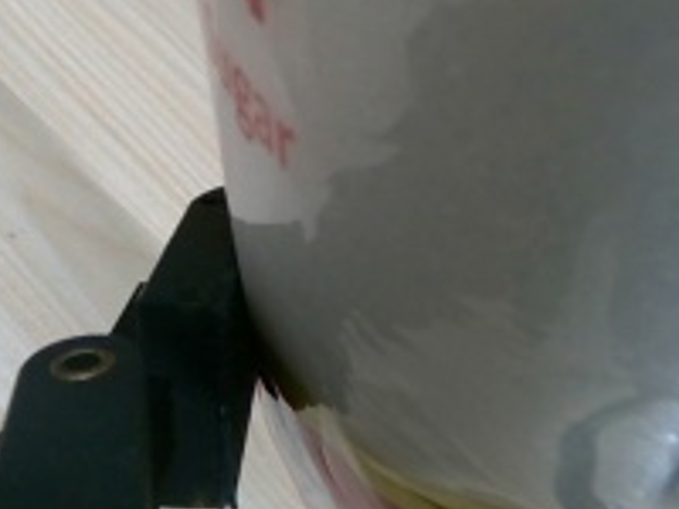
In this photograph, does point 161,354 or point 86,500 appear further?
point 161,354

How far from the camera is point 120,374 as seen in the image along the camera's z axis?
0.234 ft

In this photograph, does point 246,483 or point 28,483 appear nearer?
point 28,483

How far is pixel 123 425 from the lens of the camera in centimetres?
6.5

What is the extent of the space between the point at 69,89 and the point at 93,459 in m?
0.237

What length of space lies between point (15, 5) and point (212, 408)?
9.95 inches

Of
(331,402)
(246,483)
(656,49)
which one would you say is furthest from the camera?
(246,483)

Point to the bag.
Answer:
[575,127]

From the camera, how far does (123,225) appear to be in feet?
0.823

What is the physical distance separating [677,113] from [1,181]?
0.739ft

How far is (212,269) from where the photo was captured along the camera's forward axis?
8.4 centimetres

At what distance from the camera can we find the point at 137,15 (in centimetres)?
32.4

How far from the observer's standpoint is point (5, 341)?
0.201 meters

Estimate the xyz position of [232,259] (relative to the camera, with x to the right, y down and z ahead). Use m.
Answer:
(-0.012, 0.000, 0.087)

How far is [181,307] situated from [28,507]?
2.5cm

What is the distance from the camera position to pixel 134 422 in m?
0.065

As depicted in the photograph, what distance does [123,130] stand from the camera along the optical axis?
27.6 centimetres

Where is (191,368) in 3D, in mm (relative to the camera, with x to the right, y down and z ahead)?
(-15, 12, 78)
